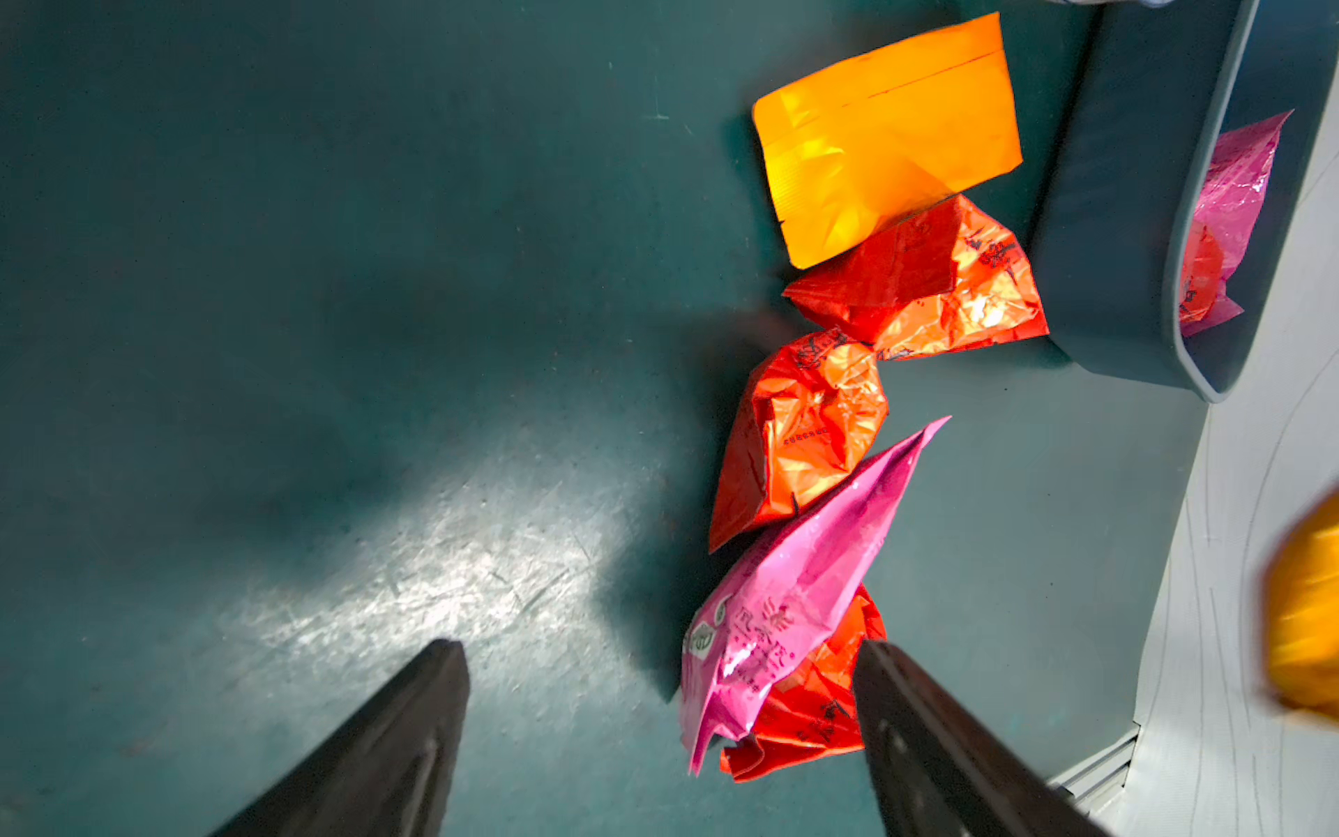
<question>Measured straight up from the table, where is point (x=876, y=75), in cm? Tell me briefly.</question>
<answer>Point (x=876, y=75) is 1.7 cm above the table.</answer>
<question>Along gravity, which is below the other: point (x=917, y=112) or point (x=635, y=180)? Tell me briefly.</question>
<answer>Of point (x=917, y=112) and point (x=635, y=180), point (x=635, y=180) is lower.</answer>
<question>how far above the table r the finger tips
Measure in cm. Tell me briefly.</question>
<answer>To bring its tips level with the table, the hand must descend 6.6 cm.</answer>
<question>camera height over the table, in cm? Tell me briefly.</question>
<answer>The camera is 14.0 cm above the table.</answer>
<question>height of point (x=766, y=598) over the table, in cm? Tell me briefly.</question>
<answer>Measured up from the table, point (x=766, y=598) is at 3.5 cm.</answer>
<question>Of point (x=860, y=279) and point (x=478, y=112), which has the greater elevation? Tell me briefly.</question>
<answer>The one that's higher is point (x=860, y=279).</answer>
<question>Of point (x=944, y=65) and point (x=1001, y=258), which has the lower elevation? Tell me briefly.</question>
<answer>The one that's lower is point (x=944, y=65).</answer>
